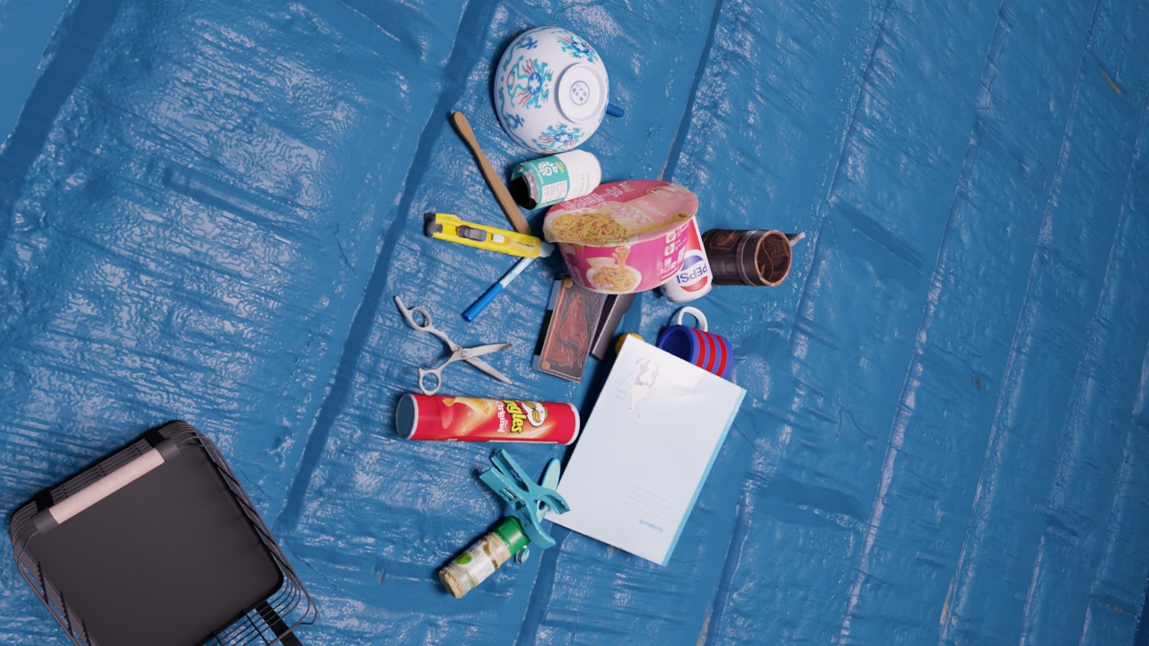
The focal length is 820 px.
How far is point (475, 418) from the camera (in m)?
0.92
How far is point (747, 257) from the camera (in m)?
1.09
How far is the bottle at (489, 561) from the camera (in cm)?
95.7
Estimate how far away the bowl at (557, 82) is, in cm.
93.5
